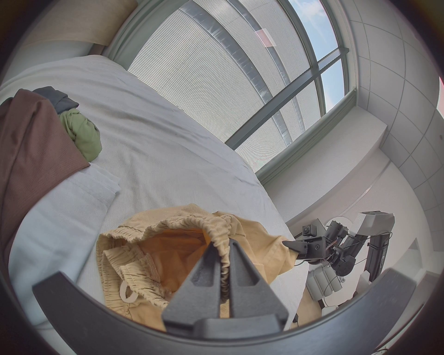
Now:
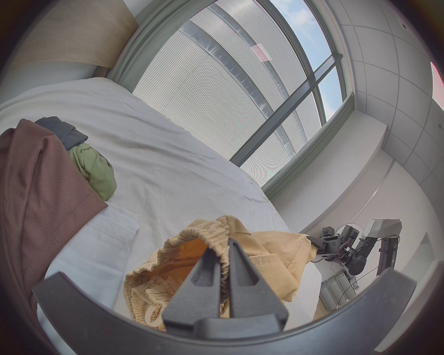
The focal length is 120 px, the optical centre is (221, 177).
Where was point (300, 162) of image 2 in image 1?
[296, 151]
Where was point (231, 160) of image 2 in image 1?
[226, 143]
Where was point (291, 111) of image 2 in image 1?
[291, 98]
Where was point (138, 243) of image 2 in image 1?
[117, 206]
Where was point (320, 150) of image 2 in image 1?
[317, 141]
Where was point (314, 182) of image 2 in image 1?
[308, 173]
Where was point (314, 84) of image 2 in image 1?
[316, 73]
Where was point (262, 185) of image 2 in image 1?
[256, 170]
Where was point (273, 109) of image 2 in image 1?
[273, 95]
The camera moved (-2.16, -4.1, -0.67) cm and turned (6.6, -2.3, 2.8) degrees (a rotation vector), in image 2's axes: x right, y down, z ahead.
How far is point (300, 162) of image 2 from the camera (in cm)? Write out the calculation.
Same point in image 1: (296, 151)
Lens distortion: too large to triangulate
Depth by eye ~ 172.9 cm
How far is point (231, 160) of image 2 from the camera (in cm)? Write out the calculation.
Same point in image 1: (226, 143)
Lens distortion: small
Corrected for the turn = (226, 143) rotated by (-6.6, 2.3, -2.8) degrees = (229, 157)
Disparity in y = 157 - 160 = -3 px, too small to triangulate
Depth by eye ~ 156.6 cm
